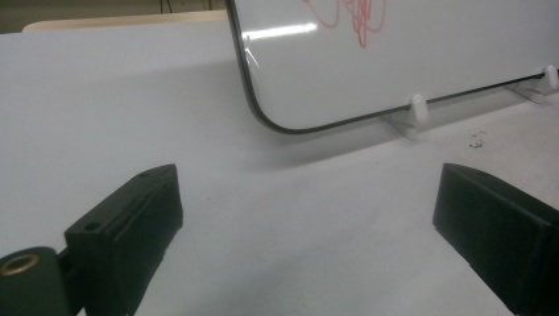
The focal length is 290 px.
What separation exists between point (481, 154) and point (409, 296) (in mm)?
146

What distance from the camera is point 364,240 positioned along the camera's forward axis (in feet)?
0.55

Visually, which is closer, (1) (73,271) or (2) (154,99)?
(1) (73,271)

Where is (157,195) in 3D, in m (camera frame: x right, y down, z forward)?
(-0.034, 0.010, 0.080)

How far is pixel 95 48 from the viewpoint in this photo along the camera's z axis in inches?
11.94

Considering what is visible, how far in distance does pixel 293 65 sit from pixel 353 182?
0.09 m

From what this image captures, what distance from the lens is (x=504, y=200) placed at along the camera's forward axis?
70mm

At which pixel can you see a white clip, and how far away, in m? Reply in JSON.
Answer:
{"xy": [417, 109], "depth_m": 0.216}

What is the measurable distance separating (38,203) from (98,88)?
0.12 meters

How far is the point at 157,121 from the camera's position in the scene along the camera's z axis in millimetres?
230

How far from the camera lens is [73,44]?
307 mm

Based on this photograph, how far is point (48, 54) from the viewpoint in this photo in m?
0.29

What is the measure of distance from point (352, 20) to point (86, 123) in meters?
0.21

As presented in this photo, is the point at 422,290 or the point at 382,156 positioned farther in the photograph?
the point at 382,156

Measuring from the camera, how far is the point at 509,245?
68mm

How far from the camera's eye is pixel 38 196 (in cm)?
17.5

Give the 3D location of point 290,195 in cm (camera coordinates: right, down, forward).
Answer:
(0.7, 2.5, 18.8)

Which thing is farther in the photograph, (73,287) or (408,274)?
(408,274)
